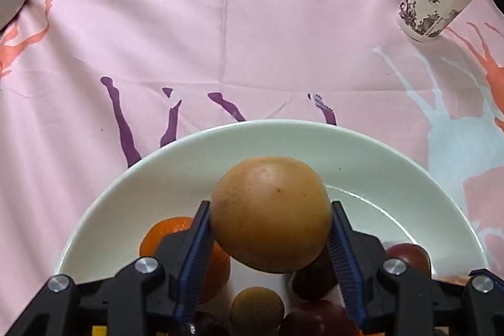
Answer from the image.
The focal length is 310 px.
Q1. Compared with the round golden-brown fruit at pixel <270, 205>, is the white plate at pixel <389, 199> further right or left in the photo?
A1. right

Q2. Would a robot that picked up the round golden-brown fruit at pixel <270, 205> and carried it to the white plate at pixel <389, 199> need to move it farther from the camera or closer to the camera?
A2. farther

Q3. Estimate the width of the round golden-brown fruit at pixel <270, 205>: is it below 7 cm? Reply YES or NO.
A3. YES

